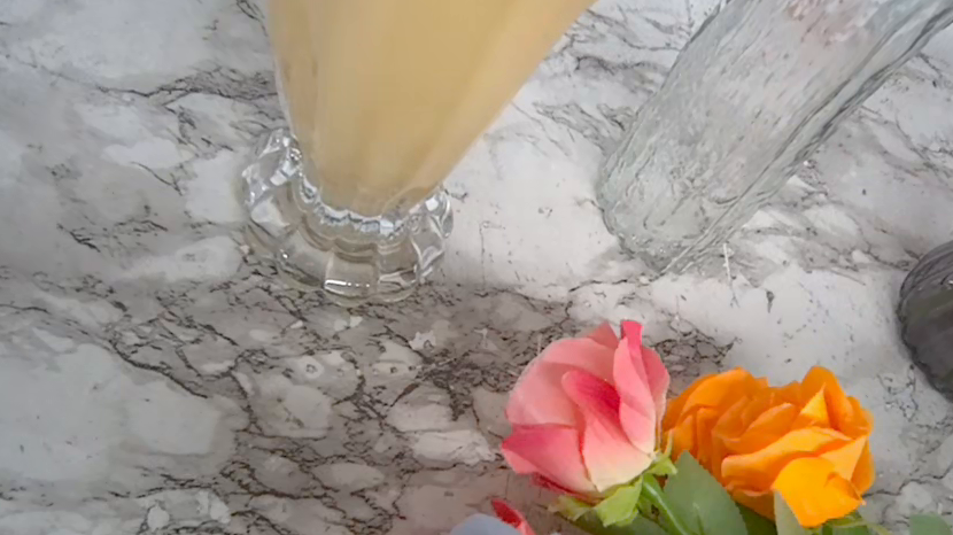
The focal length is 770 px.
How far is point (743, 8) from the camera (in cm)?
32.0
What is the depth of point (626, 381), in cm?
26.7
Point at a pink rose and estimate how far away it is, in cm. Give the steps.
Pixel: (591, 390)
Endpoints: (572, 493), (598, 328)
Span in pixels = √((598 - 572)² + (493 - 328)²) = 167 px
Real span ≈ 5.5 cm
Depth = focal length · real span / span in pixels = 770 · 5.5 / 167 = 25.4 cm
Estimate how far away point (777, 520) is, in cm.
28.6
